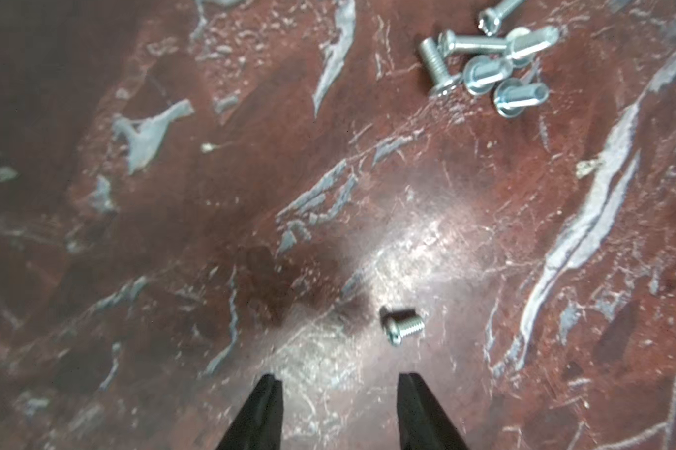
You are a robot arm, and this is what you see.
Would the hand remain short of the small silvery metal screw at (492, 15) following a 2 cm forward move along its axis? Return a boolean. true
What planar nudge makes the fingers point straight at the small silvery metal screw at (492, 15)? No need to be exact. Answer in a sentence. To face the small silvery metal screw at (492, 15) head-on, the hand should translate 5 cm to the right and 9 cm up.
